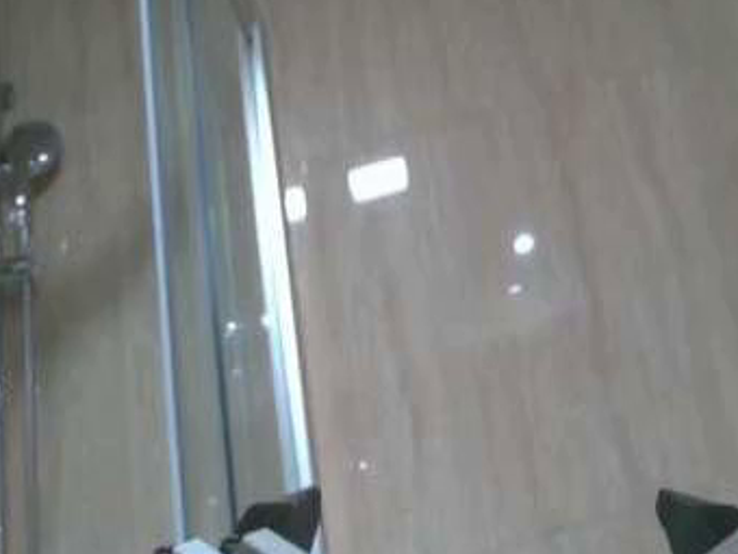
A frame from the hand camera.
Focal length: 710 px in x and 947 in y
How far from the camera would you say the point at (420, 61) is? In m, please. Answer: approx. 1.247m
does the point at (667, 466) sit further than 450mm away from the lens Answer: yes
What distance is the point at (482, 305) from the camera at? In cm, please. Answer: approx. 113.2cm
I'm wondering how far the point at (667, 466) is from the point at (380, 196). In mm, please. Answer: approx. 563mm
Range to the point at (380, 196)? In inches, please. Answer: approx. 47.3in
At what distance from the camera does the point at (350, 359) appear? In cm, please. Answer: approx. 114.1cm
